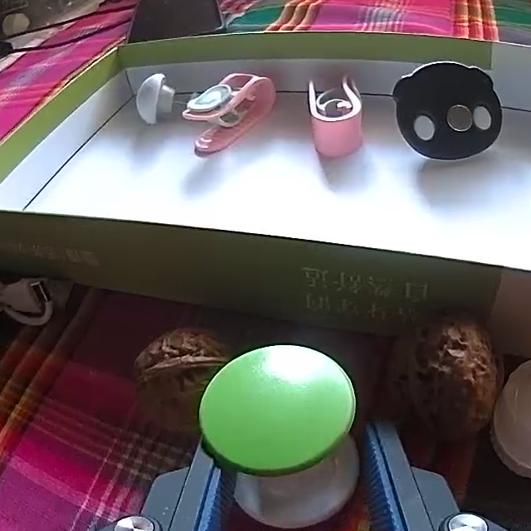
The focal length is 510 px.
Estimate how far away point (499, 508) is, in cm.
11.2
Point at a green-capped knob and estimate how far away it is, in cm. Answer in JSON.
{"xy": [276, 406], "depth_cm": 10.3}
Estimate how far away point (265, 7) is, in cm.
35.9
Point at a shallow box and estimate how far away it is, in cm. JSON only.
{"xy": [515, 235], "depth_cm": 16.6}
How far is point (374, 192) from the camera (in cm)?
18.9
